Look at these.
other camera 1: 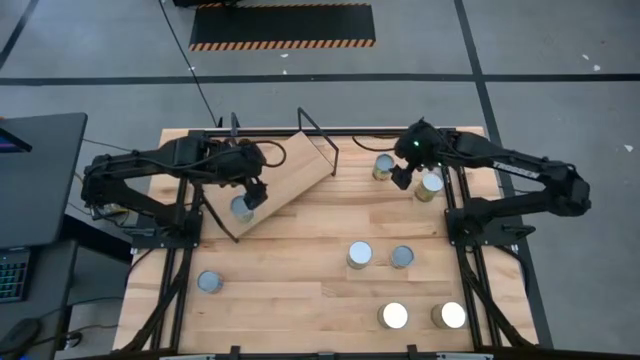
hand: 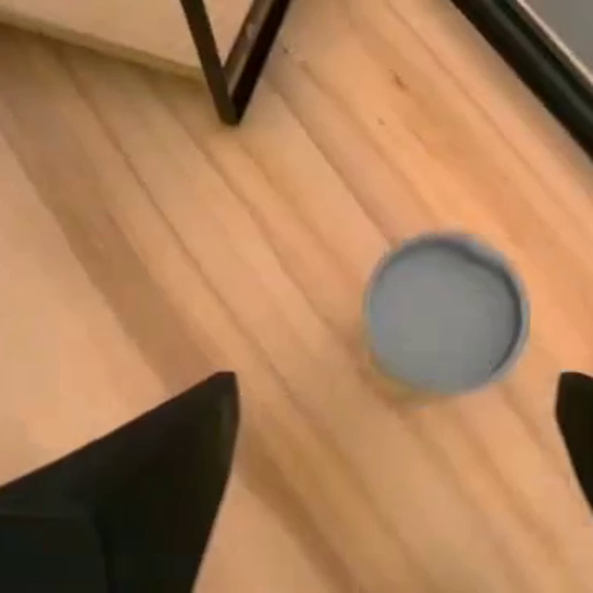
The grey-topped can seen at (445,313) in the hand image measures 65 mm across.
